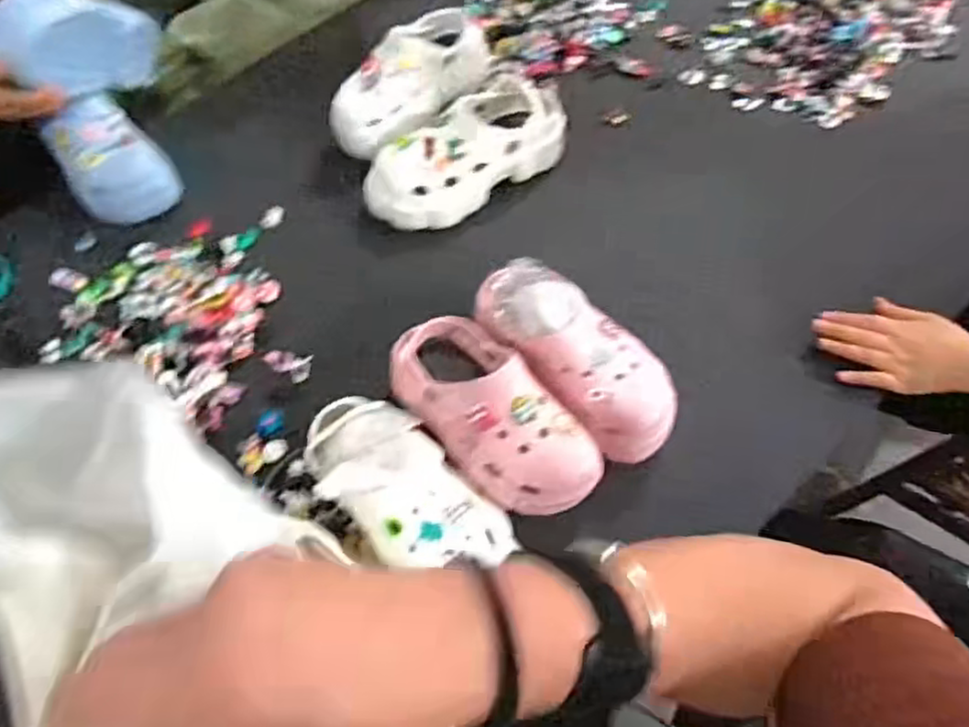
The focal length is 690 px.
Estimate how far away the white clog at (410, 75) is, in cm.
95.7
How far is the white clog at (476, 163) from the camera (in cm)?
88.7
